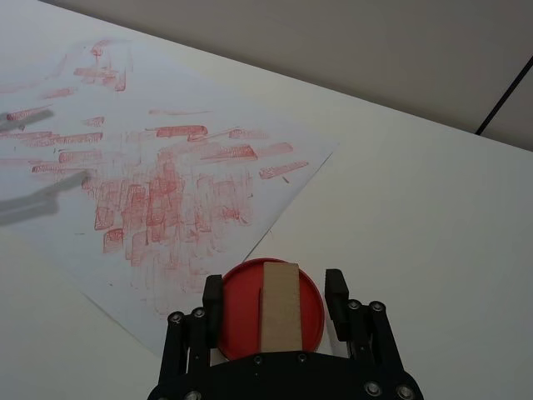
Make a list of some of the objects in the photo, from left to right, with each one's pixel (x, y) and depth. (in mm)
- white paper sheet: [142, 177]; 249 mm
- red round lid: [240, 337]; 165 mm

